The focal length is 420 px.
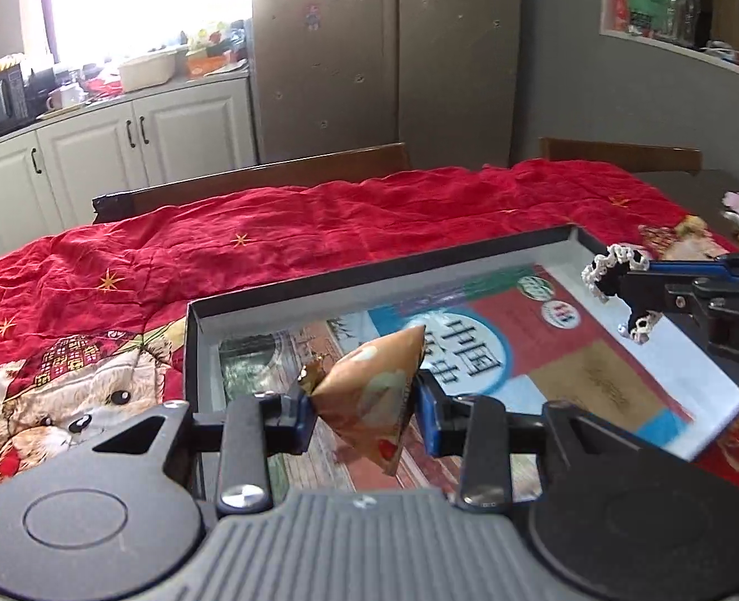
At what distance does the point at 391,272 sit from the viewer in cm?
28.9

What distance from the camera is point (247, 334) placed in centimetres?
26.9

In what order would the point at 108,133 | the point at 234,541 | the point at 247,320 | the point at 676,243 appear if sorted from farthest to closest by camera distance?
the point at 108,133 → the point at 676,243 → the point at 247,320 → the point at 234,541

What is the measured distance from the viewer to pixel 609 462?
0.212 ft

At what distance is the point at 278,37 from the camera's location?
3.248ft

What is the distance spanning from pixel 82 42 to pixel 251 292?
2026 millimetres

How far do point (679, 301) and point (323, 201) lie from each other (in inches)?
13.90

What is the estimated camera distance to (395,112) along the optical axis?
1.23 m

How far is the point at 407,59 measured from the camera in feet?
3.73

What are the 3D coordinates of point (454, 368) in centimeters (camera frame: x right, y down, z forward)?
(5.2, 4.2, 25.1)

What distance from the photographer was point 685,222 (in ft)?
1.31

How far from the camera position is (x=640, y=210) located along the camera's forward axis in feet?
1.42

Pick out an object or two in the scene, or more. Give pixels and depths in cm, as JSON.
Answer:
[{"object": "brown patterned pyramid pouch", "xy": [373, 390], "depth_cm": 13.2}, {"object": "shallow black box", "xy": [192, 345], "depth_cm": 23.4}]

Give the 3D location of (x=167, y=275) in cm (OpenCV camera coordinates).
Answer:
(-17.6, -2.0, 33.1)

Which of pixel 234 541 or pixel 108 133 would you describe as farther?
pixel 108 133

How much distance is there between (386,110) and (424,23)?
1.041ft

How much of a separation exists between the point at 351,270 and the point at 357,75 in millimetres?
1072

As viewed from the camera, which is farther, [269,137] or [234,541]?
[269,137]
